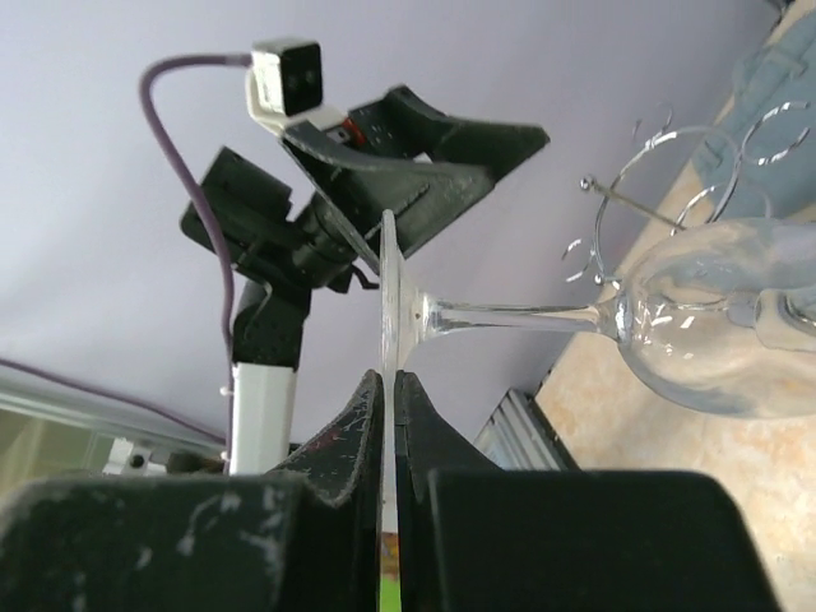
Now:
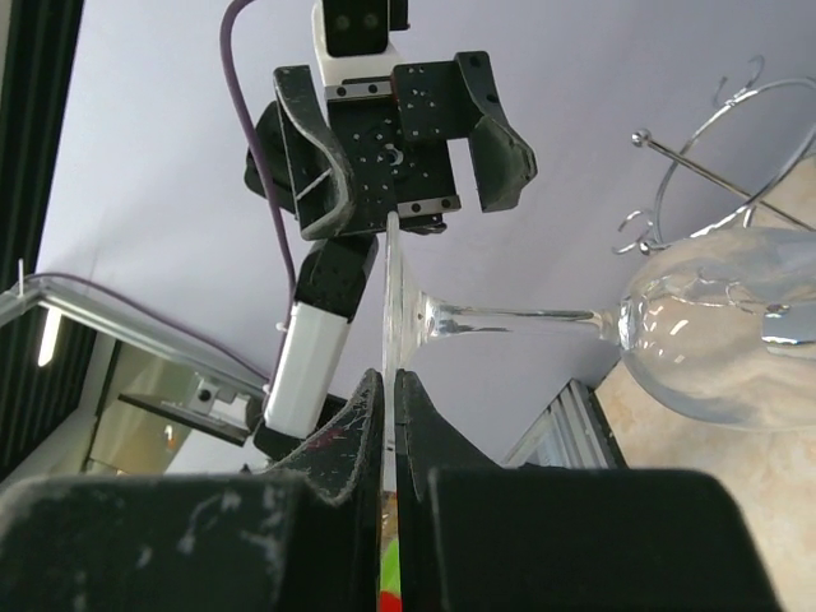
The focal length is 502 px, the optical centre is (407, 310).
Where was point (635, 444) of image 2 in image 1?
[582, 445]
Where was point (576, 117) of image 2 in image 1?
hidden
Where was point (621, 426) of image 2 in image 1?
[566, 429]
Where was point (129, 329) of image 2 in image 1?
[35, 401]
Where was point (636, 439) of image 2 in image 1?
[582, 440]
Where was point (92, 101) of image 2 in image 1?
out of view
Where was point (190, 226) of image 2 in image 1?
[104, 282]
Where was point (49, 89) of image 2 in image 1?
out of view
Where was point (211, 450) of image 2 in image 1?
hidden
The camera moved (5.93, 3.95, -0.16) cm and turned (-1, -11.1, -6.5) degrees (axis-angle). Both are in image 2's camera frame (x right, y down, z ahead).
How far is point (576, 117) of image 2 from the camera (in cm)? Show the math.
Same point in image 1: hidden, so can't triangulate
Depth ≈ 69.4 cm
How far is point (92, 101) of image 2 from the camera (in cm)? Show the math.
Same point in image 1: out of view, so can't triangulate
Depth ≈ 71.8 cm
